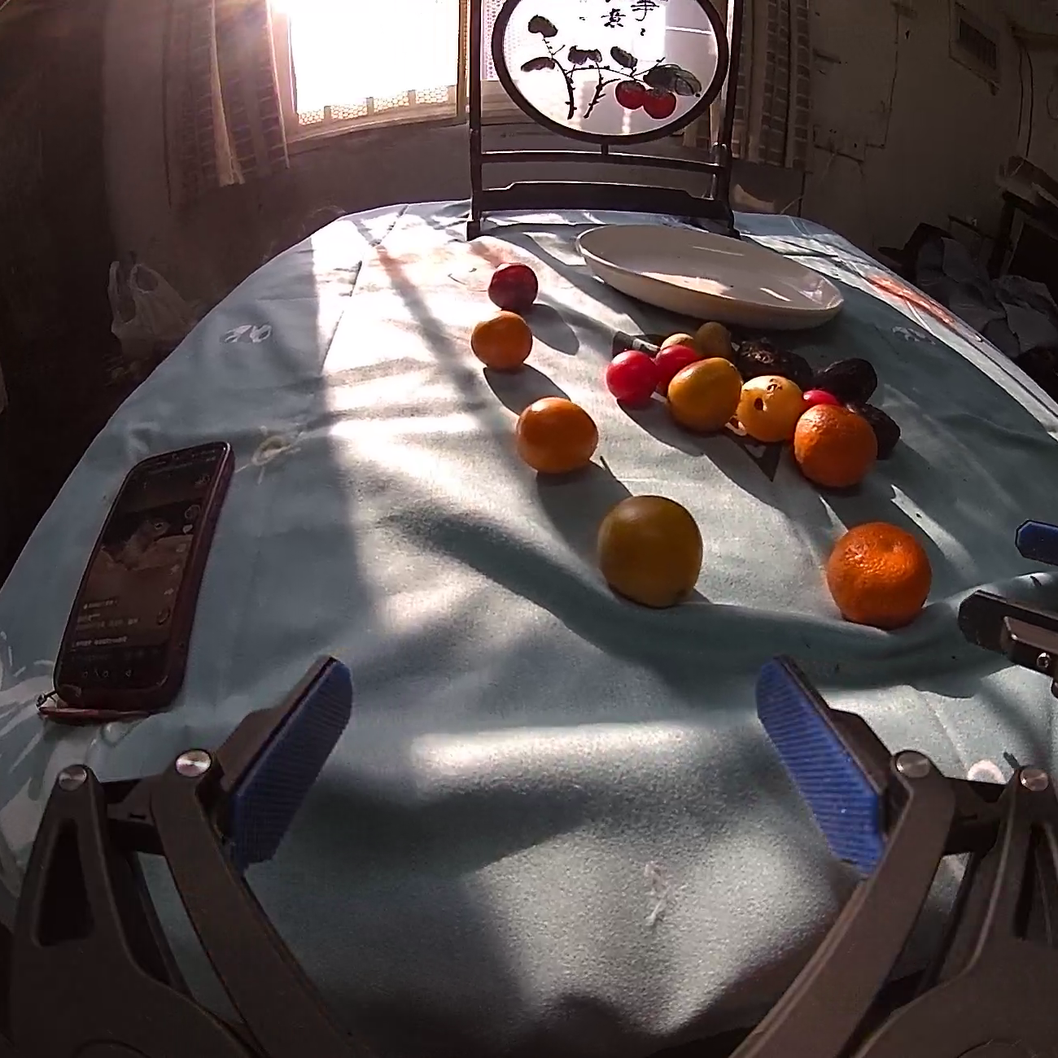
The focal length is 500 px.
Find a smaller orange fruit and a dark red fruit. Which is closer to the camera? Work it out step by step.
Smaller orange fruit: at (553, 431), depth: about 21.6 cm
Dark red fruit: at (631, 93), depth: about 47.3 cm
Comparison: 21.6 < 47.3
Answer: smaller orange fruit
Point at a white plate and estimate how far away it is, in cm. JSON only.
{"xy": [680, 269], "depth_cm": 45.4}
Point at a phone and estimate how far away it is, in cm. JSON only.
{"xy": [142, 534], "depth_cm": 18.9}
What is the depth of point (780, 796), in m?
0.11
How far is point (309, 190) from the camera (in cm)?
98.0
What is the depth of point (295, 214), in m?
1.01
